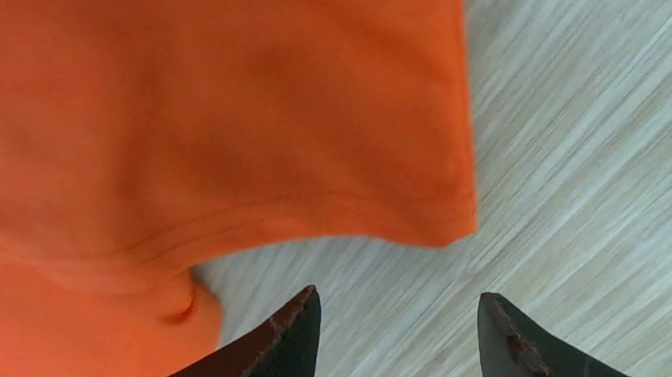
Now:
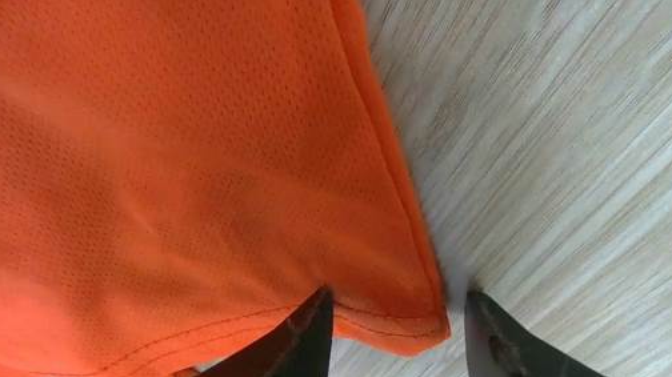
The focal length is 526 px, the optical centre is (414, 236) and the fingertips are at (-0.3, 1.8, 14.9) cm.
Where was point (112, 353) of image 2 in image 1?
[138, 232]
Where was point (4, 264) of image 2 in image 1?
[51, 112]
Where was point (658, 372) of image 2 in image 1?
[661, 292]
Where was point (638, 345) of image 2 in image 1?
[646, 258]
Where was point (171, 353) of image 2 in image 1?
[195, 239]
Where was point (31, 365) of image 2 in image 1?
[51, 243]
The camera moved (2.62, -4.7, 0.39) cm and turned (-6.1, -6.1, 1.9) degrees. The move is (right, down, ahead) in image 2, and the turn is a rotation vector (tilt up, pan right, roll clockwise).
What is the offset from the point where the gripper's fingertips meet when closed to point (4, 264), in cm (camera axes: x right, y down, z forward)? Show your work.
Same point in image 1: (51, 112)
Lens distortion: small
Without the rotation = (51, 112) rotated by (6.1, 6.1, -1.9) degrees = (115, 72)
Shift in y = 72 − 264 = -192 px
Pixels from centre = 72 − 236 = -164 px
Depth = (focal length × move down − pixels from centre × move ahead) / shift = (526 × (-4.7) − (-164) × 0.39) / (-192) = (-2472.2 − (-63.96)) / (-192) = -2408.24 / (-192) = 12.5 cm
Right of the camera ≈ -9.9 cm
Down from the camera ≈ 0.7 cm
From the fingertips = (right, down, depth) − fingertips = (-9.9, 0.7, 12.5) − (-0.3, 1.8, 14.9) = (-9.6, -1.1, -2.4) cm
Between the fingers? no
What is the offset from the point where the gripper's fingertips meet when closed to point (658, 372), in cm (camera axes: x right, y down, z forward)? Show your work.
Same point in image 1: (661, 292)
Lens distortion: small
Without the rotation = (661, 292) rotated by (6.1, 6.1, -1.9) degrees = (733, 228)
Shift in y = 228 − 372 = -144 px
Pixels from centre = 228 − 236 = -8 px
Depth = (focal length × move down − pixels from centre × move ahead) / shift = (526 × (-4.7) − (-8) × 0.39) / (-144) = (-2472.2 − (-3.12)) / (-144) = -2469.08 / (-144) = 17.1 cm
Right of the camera = (x − centre x) × depth / focal length = (658 − 414) × 17.1 / 526 = 7.9 cm
Down from the camera = (y − centre y) × depth / focal length = (372 − 236) × 17.1 / 526 = 4.4 cm
From the fingertips = (right, down, depth) − fingertips = (7.9, 4.4, 17.1) − (-0.3, 1.8, 14.9) = (8.2, 2.6, 2.2) cm
Between the fingers? no
